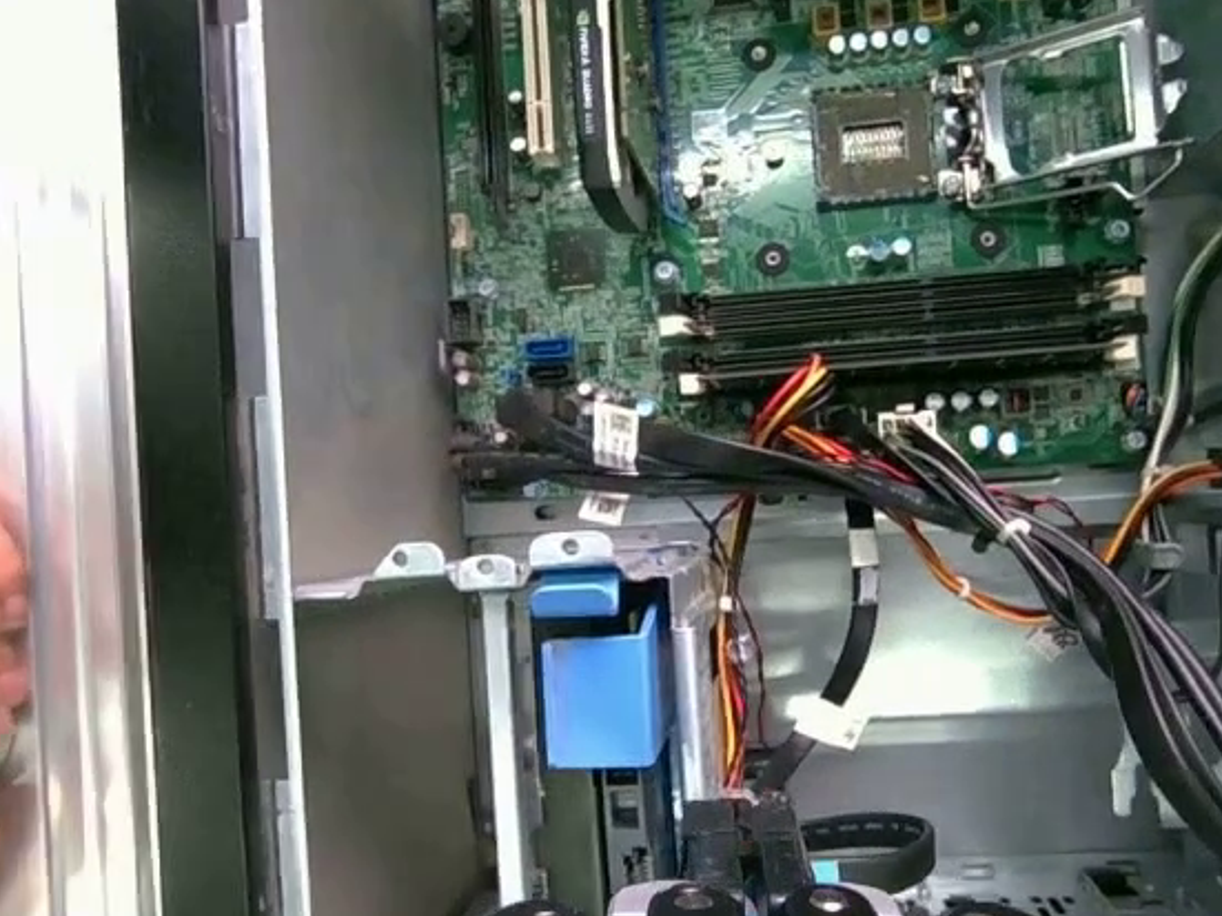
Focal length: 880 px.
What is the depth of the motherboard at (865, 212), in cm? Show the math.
Physical size ≈ 24.2 cm
Endpoints: (449, 212), (1134, 212)
Size in the image = 1134 - 449 = 685 px
Distance = focal length × physical size / size in the image = 880 × 24.2 / 685 = 31.1 cm
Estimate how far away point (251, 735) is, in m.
0.171
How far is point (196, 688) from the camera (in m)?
0.168
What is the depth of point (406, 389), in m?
0.287
